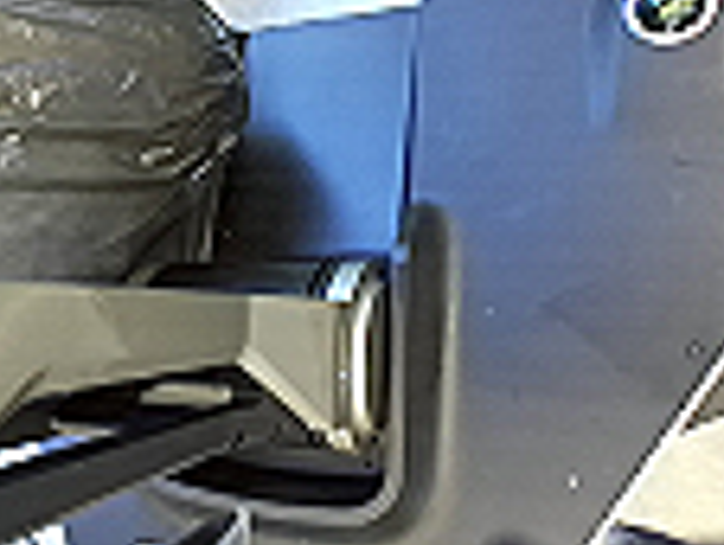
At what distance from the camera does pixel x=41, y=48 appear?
around 0.291 metres
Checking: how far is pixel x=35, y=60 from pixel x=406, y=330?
around 0.265 metres
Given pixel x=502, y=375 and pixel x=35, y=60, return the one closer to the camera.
pixel x=35, y=60
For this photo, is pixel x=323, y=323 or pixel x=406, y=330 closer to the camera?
pixel x=323, y=323
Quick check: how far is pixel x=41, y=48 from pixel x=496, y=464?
around 0.350 metres
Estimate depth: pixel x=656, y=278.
around 0.361 metres
